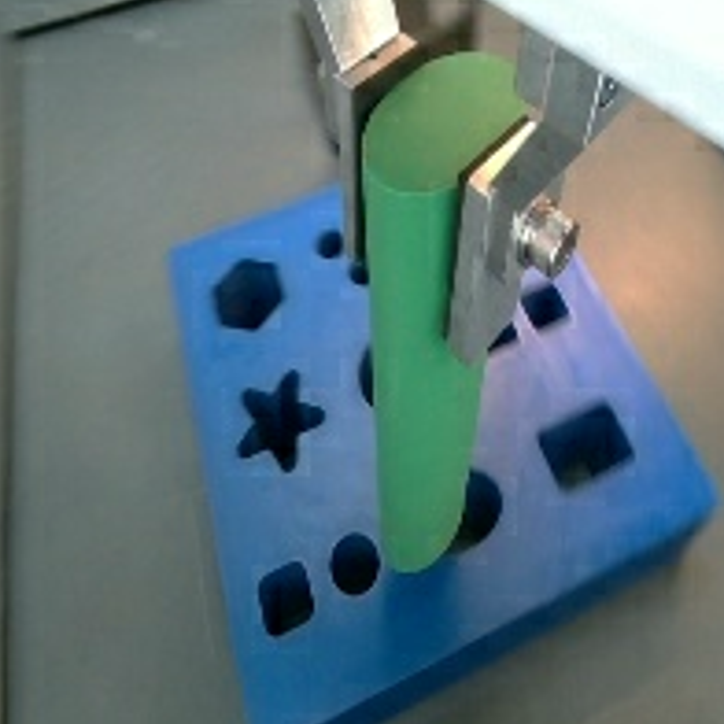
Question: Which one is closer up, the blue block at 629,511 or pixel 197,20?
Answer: the blue block at 629,511

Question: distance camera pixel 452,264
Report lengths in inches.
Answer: 5.2 in

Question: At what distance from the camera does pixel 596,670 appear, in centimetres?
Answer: 27.8 cm

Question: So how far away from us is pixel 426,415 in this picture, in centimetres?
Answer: 16.8 cm

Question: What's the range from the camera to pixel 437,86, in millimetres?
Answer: 134 mm

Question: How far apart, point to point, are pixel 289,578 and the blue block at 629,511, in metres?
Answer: 0.161 m

